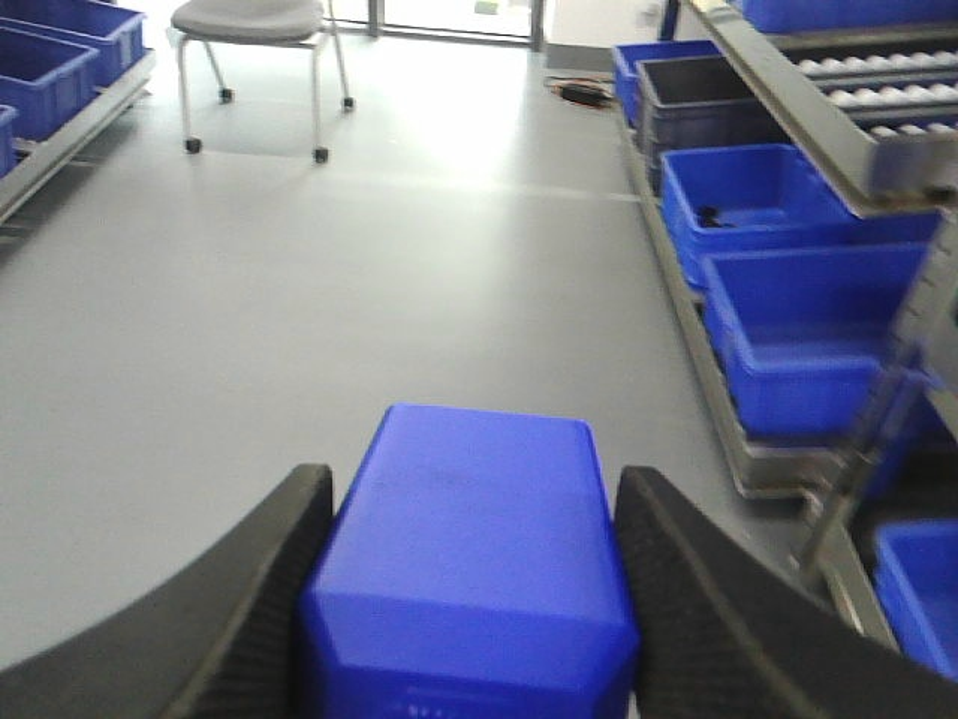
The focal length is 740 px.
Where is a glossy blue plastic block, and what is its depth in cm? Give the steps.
Position in the image: (467, 595)
Endpoints: (321, 562), (620, 562)
Apparent span = 620 − 321 = 299 px
Physical span ≈ 4.3 cm
Depth = focal length × physical span ÷ apparent span = 740 × 4.3 ÷ 299 = 10.6 cm
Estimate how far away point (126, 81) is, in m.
2.533
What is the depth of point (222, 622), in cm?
7.6
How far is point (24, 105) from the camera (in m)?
1.980
